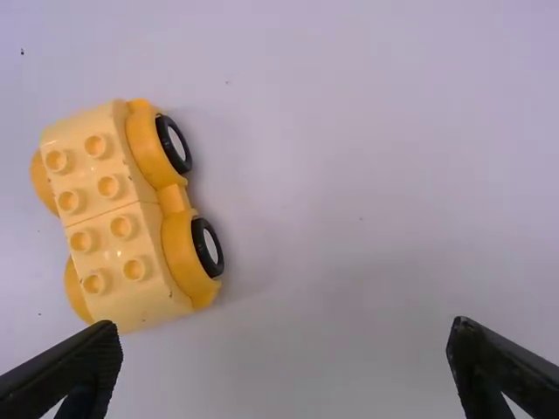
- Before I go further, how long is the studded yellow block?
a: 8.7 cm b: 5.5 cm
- a
